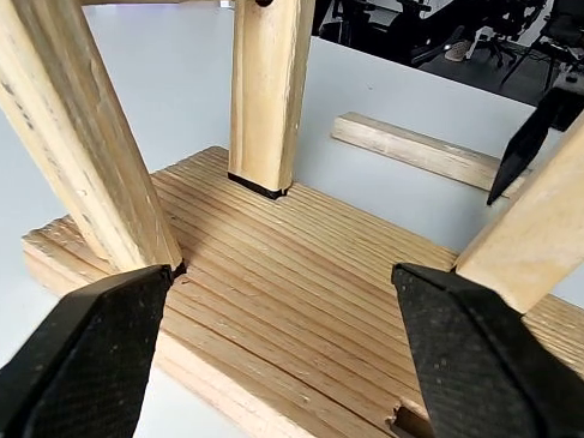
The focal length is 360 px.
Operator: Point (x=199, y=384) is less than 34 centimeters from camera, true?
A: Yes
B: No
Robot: A
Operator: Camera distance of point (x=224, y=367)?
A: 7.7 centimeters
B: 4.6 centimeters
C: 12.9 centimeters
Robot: C
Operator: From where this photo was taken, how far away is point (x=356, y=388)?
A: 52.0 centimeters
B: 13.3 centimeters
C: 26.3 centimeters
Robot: B
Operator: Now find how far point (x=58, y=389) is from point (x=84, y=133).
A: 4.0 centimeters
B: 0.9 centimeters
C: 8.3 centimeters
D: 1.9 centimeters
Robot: C
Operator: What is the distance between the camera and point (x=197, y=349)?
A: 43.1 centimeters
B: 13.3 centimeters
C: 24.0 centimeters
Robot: B
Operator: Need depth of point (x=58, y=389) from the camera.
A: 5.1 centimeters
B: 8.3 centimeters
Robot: A
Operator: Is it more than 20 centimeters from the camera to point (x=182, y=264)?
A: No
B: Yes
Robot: A
